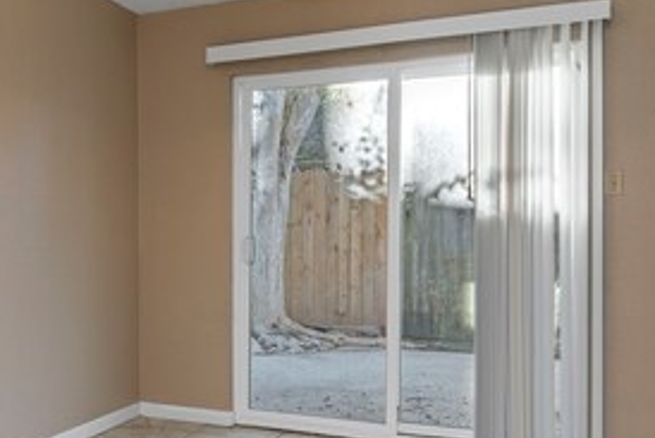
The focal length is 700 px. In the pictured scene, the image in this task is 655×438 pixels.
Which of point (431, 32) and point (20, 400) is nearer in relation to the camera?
point (20, 400)

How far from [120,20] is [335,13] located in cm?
131

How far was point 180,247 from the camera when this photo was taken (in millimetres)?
4253

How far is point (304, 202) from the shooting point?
13.6 ft

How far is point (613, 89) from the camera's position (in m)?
3.67

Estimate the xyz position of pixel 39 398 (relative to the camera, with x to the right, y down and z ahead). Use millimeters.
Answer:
(-1486, 925, 3340)

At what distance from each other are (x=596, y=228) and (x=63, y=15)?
2924 millimetres

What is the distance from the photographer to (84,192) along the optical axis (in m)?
3.77

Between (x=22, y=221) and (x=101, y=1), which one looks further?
(x=101, y=1)

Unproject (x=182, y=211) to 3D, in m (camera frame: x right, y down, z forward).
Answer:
(-0.92, -0.04, 4.25)

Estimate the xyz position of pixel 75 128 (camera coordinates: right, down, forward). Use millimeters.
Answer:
(-1405, -503, 3691)

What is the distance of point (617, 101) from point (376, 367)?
5.92 ft

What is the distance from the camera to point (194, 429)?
159 inches

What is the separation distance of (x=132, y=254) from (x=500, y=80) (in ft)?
7.63

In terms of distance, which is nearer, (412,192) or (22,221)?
(22,221)

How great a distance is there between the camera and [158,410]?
4246 mm

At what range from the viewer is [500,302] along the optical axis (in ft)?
12.1

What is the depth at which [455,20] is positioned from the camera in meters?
3.75

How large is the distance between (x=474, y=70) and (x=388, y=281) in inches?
46.6

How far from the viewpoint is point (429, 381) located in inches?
155

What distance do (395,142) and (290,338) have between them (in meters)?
1.30
